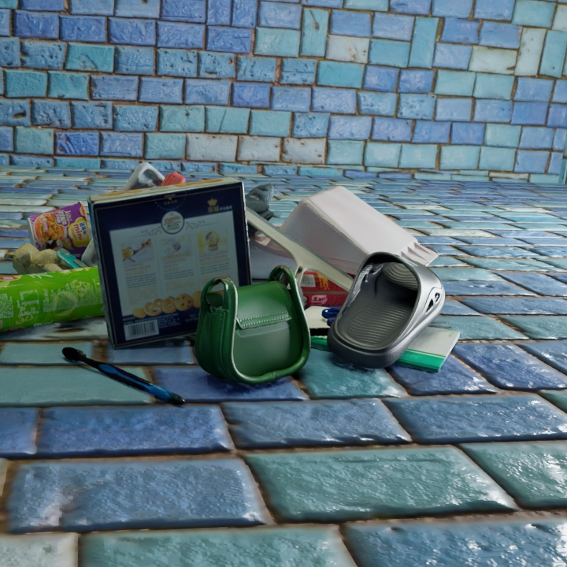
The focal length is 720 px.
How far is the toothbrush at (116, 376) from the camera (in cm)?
77.3
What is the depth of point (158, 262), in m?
0.847
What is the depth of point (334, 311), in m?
0.972
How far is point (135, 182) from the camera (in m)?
1.095
